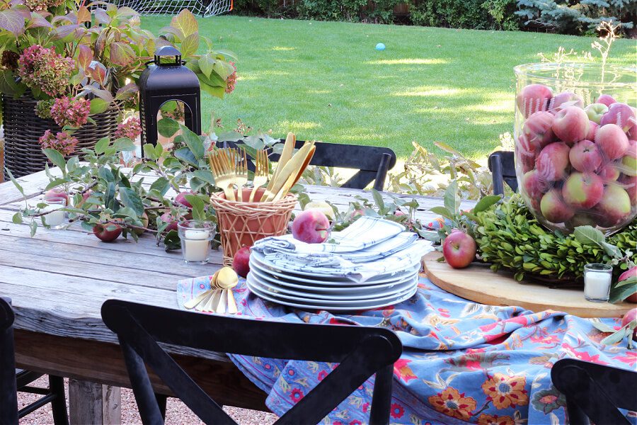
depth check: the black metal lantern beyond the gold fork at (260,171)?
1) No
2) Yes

2

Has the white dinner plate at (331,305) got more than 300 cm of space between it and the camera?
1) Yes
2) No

2

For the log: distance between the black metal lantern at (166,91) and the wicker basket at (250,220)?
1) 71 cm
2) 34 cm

1

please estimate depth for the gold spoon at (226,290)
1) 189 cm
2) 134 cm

1

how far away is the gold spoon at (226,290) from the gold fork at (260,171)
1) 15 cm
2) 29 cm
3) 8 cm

2

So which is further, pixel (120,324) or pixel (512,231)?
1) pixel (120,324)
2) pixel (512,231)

2

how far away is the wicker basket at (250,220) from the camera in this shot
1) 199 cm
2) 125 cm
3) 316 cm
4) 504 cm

1

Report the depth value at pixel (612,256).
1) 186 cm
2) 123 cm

1

